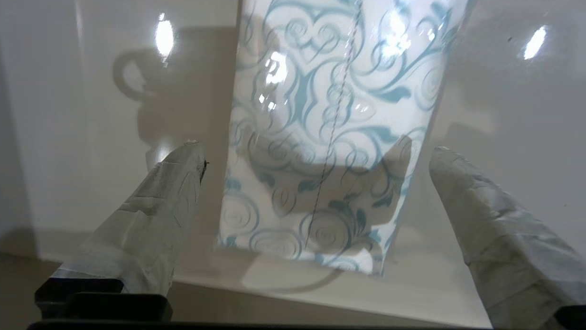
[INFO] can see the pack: True.
